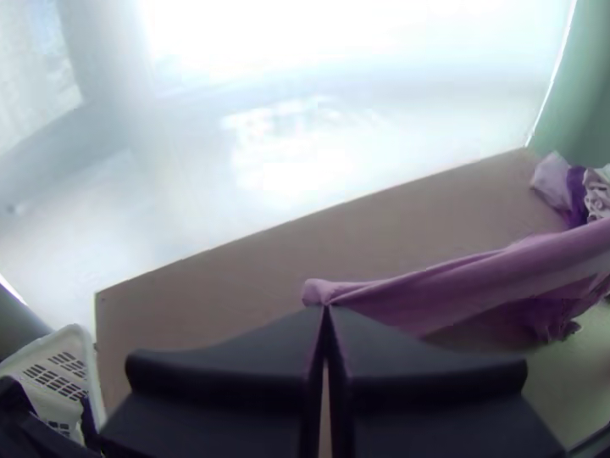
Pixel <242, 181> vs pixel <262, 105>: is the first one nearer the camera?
No.
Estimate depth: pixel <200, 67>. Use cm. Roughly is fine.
Estimated at 40 cm.
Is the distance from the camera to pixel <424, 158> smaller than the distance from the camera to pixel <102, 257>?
No.
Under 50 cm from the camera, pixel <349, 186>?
No.
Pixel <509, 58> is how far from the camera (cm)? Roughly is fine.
Approximately 59 cm.
